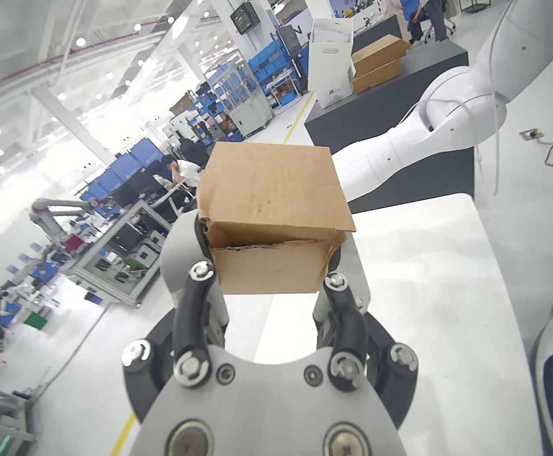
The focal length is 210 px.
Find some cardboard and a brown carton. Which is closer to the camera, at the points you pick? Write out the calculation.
Cardboard: pixel (275, 216), depth: about 10.1 cm
Brown carton: pixel (390, 70), depth: about 89.0 cm
Compare the depths: 10.1 < 89.0
Answer: cardboard
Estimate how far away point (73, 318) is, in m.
3.796
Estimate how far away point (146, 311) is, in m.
2.515
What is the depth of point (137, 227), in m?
3.518
